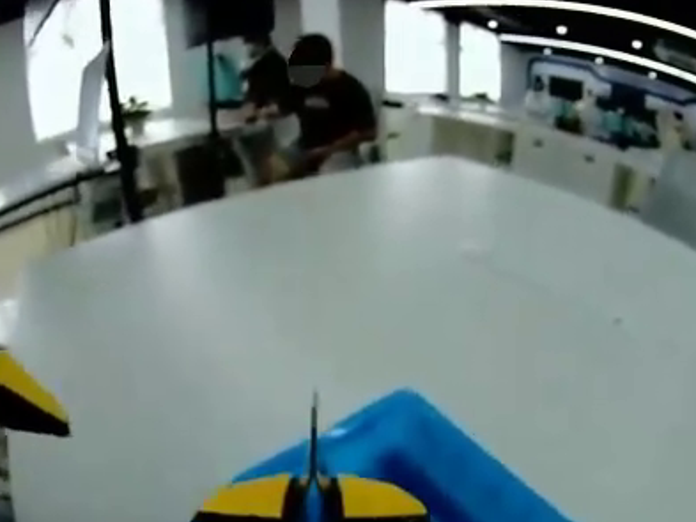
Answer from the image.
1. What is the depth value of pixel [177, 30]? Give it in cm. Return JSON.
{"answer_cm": 308.8}
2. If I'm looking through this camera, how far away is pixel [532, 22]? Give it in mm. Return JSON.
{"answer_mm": 4317}
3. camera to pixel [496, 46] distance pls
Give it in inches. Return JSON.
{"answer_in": 201.5}
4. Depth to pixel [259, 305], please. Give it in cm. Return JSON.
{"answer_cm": 38.5}
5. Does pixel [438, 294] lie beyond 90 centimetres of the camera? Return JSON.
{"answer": false}
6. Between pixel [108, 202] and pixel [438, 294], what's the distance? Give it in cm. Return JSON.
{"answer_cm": 203.9}
